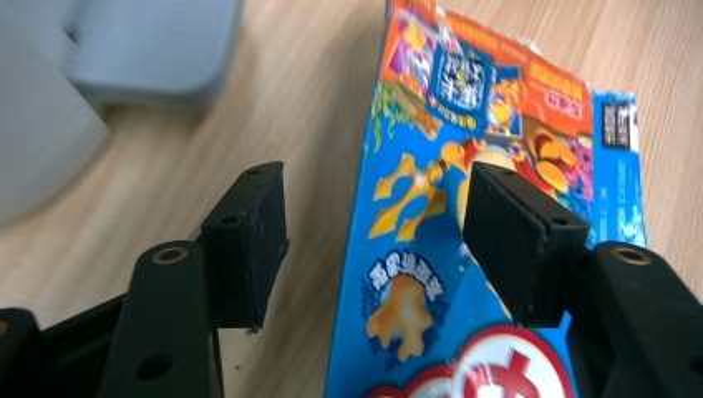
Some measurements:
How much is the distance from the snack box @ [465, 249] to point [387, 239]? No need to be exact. about 2 centimeters
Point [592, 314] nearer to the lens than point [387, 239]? yep
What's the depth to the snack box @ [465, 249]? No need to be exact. about 10 centimeters
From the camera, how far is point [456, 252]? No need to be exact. about 10 centimeters
